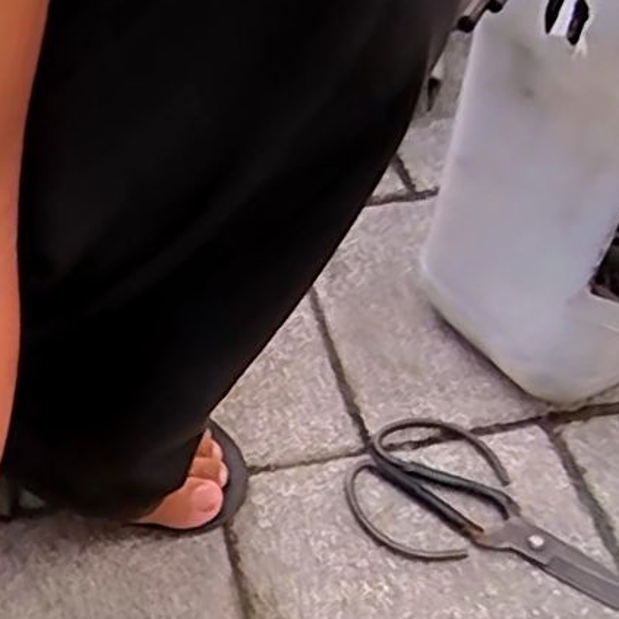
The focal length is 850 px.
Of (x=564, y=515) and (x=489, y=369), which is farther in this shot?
(x=489, y=369)

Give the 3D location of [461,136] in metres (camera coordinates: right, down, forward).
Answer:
(0.095, -0.108, 0.566)

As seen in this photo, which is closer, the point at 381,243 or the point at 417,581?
the point at 417,581

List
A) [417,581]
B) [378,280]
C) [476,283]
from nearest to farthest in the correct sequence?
1. [417,581]
2. [476,283]
3. [378,280]

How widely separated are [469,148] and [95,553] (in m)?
0.355

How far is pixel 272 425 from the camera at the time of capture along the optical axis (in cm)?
60.7

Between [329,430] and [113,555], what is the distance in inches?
6.94

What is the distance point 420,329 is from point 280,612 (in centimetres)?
24.9

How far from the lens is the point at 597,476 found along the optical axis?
0.592m

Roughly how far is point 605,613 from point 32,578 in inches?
14.25

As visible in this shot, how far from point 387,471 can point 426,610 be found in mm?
101

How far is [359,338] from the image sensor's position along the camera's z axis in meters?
0.653

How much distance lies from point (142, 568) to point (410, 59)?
36.6cm

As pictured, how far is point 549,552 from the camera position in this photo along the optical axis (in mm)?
546

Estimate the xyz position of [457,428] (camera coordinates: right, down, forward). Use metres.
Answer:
(0.105, 0.086, 0.610)

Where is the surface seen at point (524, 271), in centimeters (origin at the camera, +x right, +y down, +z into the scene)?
(13.7, -2.2, 56.5)

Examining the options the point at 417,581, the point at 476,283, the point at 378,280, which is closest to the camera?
the point at 417,581

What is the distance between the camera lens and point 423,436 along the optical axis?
60.3 centimetres

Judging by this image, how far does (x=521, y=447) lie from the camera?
0.602 meters

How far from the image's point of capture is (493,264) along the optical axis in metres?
0.581

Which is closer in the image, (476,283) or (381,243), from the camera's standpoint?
(476,283)

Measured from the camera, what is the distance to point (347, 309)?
2.219 ft

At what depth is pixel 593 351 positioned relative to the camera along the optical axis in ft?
1.860
